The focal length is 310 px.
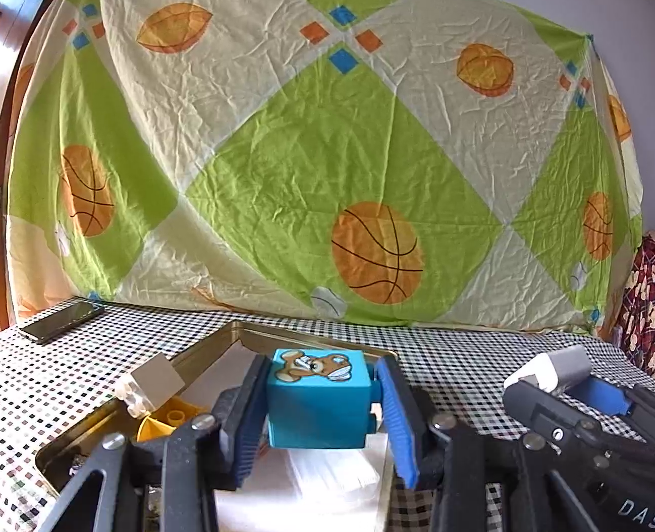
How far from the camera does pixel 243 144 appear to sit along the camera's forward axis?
42.4 centimetres

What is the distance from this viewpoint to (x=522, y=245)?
1.632ft

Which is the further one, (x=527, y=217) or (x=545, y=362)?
(x=527, y=217)

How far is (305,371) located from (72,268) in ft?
1.857

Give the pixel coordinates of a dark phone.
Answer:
(62, 321)

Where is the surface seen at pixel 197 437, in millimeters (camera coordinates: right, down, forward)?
(-34, 44, 66)

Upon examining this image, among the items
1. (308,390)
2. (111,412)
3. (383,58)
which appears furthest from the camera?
(383,58)

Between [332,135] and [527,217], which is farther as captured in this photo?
[527,217]

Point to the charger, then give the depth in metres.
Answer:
[552,369], 0.117 metres

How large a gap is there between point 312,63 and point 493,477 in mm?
517

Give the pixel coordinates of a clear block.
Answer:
(151, 385)

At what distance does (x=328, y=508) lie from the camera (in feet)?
0.492

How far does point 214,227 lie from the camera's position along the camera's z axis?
18.11 inches

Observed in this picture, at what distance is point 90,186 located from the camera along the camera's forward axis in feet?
1.328

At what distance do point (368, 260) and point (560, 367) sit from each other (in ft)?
1.205

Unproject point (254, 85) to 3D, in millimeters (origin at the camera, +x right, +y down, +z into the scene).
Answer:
(-110, -279, 407)

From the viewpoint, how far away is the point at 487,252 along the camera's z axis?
49.4cm

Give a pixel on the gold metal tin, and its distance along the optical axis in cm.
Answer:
[211, 344], 30.9 cm

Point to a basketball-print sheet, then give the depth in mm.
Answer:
(332, 168), 444 mm

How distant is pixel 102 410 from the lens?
0.515ft

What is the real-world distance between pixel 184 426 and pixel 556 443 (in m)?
0.140

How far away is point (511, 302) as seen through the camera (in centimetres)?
51.7
